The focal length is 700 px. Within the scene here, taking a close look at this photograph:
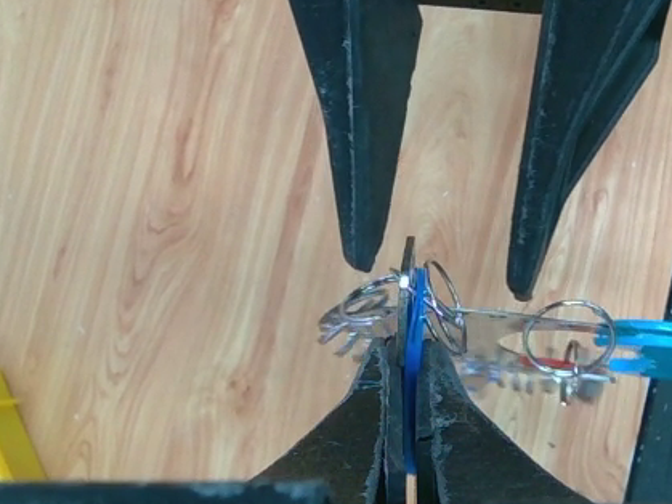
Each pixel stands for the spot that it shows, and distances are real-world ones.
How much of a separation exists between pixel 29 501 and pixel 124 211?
0.54m

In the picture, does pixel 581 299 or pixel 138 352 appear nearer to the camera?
pixel 581 299

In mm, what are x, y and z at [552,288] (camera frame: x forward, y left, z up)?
(454, -146, -24)

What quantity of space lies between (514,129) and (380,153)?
1.092 feet

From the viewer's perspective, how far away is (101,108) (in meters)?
0.57

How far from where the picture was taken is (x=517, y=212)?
15.2cm

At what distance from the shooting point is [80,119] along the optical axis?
0.57 metres

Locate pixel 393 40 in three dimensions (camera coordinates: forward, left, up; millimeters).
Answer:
(170, -15, 51)

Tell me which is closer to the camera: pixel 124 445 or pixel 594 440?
pixel 594 440

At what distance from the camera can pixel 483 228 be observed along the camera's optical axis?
1.551 feet

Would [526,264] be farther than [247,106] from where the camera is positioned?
No

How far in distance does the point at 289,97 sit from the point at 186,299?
167mm

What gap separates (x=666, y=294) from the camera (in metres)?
0.43

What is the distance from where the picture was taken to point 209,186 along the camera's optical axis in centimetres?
53.3

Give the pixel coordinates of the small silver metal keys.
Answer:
(510, 341)

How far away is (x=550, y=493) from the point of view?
0.240 feet

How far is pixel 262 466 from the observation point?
49.5 centimetres
